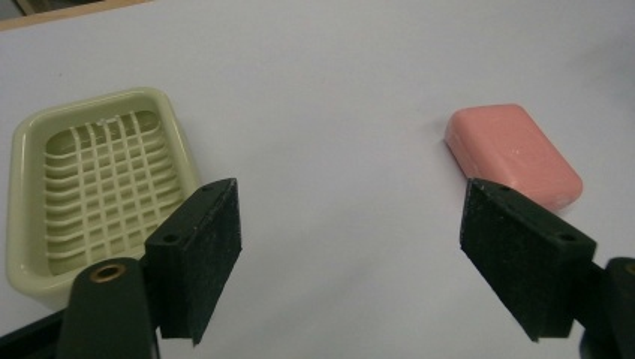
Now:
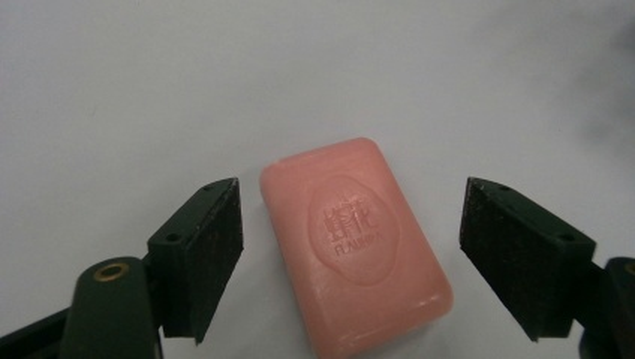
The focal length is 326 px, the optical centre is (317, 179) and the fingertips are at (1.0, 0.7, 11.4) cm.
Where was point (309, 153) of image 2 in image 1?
[484, 108]
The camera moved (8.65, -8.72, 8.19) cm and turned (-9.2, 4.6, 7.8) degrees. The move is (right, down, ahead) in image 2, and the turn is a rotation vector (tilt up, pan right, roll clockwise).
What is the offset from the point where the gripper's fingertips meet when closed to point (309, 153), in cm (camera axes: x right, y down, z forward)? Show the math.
Same point in image 1: (484, 108)
Lens distortion: small
With the camera's turn undone = (484, 108) rotated by (9.2, -4.6, -7.8) degrees = (445, 33)
Shift in x = 445 - 309 = 136 px
Pixels from centre = 445 - 317 = 128 px
Depth = (focal length · move right - pixels from centre · move ahead) / shift = (326 · 8.65 - 128 · 8.19) / 136 = (2819.9 - 1048.32) / 136 = 1771.58 / 136 = 13.0 cm
Right of the camera = (x - centre x) · depth / focal length = (309 - 317) · 13.0 / 326 = -0.3 cm
Down from the camera = (y - centre y) · depth / focal length = (153 - 179) · 13.0 / 326 = -1.0 cm
Offset = (right, down, depth) - fingertips = (-0.3, -1.0, 13.0) - (1.0, 0.7, 11.4) = (-1.3, -1.7, 1.6) cm
Would closing now pinch that exact spot? no
